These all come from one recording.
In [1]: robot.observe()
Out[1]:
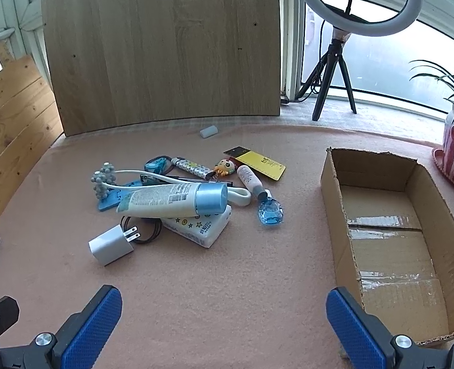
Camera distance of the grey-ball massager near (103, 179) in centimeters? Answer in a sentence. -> The depth is 33.1 centimetres.
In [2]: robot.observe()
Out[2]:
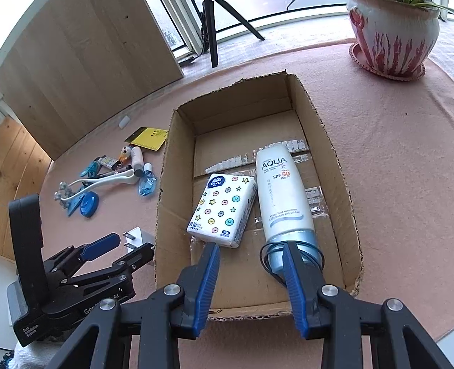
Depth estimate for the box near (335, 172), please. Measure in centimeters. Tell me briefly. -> 16.6 centimetres, roughly.
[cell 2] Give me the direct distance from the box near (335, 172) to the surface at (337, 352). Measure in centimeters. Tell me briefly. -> Close to 14.8 centimetres.
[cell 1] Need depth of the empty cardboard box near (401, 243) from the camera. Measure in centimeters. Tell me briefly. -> Approximately 25.4 centimetres.
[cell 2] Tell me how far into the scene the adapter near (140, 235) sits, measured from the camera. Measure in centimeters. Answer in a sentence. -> I'd say 23.0 centimetres.
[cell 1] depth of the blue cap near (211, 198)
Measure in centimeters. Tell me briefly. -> Looks like 26.4 centimetres.
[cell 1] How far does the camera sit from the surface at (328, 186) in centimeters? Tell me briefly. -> Somewhere near 30.3 centimetres.
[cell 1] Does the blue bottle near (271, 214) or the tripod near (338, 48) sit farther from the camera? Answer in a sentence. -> I'd go with the tripod.
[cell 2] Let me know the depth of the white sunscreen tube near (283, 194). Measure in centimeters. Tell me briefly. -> Depth: 19.2 centimetres.
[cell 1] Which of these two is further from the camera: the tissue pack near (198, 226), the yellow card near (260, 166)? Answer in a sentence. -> It's the yellow card.
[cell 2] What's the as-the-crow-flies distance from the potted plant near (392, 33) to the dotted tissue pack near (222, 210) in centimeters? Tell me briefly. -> Around 31.4 centimetres, point to point.
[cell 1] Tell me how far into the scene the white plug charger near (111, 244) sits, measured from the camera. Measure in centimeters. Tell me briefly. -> Roughly 25.6 centimetres from the viewpoint.
